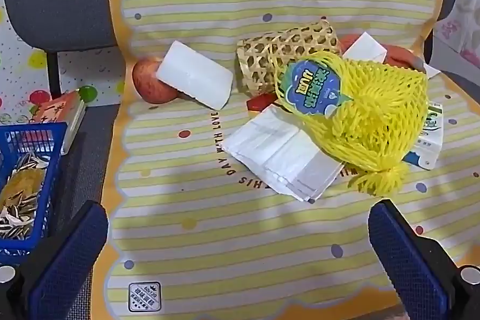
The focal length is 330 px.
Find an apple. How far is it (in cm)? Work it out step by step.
Pixel: (151, 89)
Edge pixels: (139, 59), (164, 103)
Apparent span = √((164 - 139)² + (103 - 59)²) = 51 px
Real span ≈ 7.5 cm
Depth = focal length · real span / apparent span = 330 · 7.5 / 51 = 48.5 cm
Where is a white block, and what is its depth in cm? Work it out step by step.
Pixel: (195, 75)
Edge pixels: (164, 58), (230, 94)
Apparent span = √((230 - 164)² + (94 - 58)²) = 75 px
Real span ≈ 10.1 cm
Depth = focal length · real span / apparent span = 330 · 10.1 / 75 = 44.4 cm
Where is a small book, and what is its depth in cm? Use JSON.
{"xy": [67, 109], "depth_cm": 42.0}
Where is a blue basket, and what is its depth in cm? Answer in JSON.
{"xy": [8, 143], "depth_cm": 33.6}
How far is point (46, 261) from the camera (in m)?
0.072
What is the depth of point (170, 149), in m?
0.399
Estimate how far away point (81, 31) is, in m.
0.446
